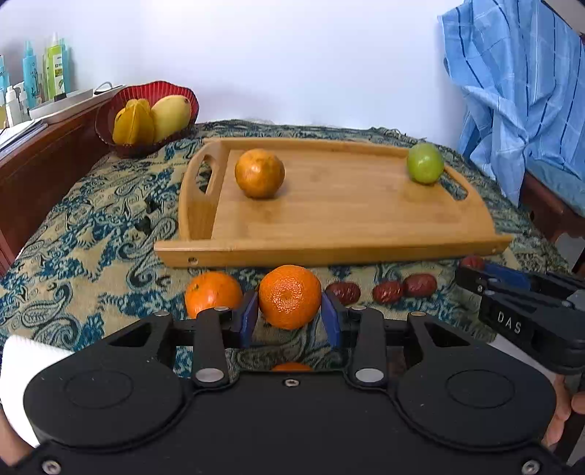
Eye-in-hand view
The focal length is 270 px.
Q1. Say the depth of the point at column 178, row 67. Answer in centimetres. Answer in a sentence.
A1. Its depth is about 56.7 centimetres.

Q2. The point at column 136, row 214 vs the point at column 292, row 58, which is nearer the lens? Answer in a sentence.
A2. It's the point at column 136, row 214.

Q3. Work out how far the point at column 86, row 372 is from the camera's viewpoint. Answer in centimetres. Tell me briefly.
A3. 4.9 centimetres from the camera.

